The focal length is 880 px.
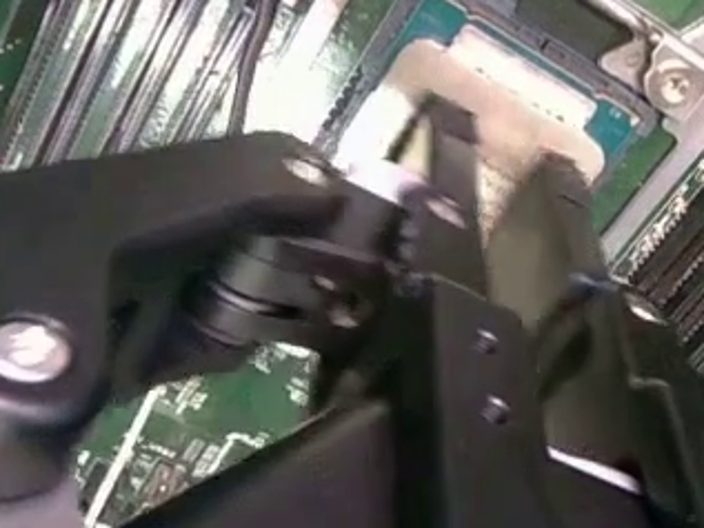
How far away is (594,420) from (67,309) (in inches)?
2.54

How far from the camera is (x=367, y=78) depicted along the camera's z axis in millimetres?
158

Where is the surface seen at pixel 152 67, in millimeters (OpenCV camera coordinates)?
(-36, -36, 163)

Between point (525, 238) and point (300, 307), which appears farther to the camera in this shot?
point (525, 238)

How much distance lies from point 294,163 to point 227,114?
0.181ft

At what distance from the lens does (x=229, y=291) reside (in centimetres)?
10.8

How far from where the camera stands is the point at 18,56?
156mm

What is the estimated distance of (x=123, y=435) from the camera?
21.2 cm

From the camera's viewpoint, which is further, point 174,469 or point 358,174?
point 174,469

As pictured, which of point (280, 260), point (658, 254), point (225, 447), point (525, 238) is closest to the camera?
point (280, 260)

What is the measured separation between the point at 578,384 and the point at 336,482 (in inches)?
1.93

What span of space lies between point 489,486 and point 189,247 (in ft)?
0.139

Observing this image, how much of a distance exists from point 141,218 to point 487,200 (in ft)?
0.281

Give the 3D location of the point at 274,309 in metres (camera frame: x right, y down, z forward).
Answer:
(-0.009, 0.006, 0.111)

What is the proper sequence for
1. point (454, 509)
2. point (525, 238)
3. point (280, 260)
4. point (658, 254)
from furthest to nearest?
point (658, 254) > point (525, 238) > point (280, 260) > point (454, 509)

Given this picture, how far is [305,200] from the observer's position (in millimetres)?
109

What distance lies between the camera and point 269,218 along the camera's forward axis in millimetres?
106

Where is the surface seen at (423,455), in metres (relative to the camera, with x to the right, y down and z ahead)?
(0.006, 0.017, 0.078)

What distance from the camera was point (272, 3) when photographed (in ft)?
0.509

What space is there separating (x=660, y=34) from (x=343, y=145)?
0.197 feet

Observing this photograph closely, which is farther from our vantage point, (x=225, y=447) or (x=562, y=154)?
(x=225, y=447)

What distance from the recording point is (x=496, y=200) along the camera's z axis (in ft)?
0.536

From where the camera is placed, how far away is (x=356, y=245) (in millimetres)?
112
